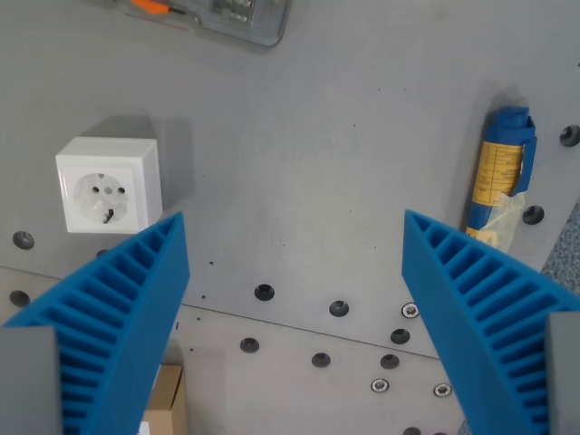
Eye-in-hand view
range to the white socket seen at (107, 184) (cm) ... 41.3
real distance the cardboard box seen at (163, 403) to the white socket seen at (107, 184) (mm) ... 199
